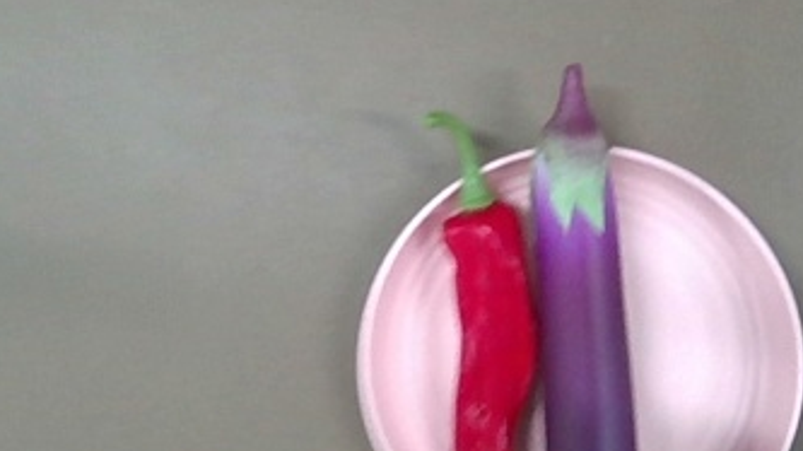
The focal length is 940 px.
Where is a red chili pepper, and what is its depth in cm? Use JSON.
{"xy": [485, 237], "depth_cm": 41.0}
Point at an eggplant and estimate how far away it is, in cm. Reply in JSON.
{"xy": [587, 360], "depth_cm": 39.0}
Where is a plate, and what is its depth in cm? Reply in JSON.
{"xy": [714, 334], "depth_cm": 43.5}
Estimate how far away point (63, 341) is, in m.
0.47
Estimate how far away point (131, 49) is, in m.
0.47
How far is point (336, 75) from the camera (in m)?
0.46
